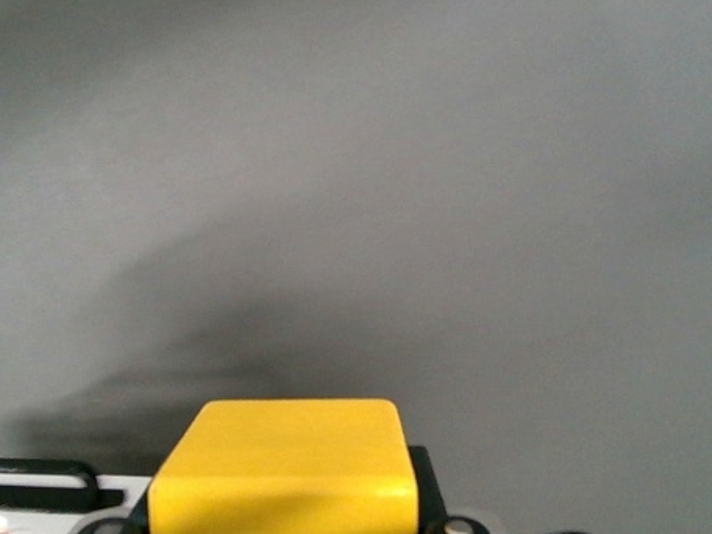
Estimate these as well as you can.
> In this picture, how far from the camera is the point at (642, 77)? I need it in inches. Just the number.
18.4
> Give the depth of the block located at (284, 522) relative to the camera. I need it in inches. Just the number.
4.2
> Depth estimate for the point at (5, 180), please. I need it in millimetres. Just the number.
523
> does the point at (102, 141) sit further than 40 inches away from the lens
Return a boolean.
False
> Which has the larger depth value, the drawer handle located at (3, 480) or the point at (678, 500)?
point at (678, 500)
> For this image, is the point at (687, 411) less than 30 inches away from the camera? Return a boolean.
True
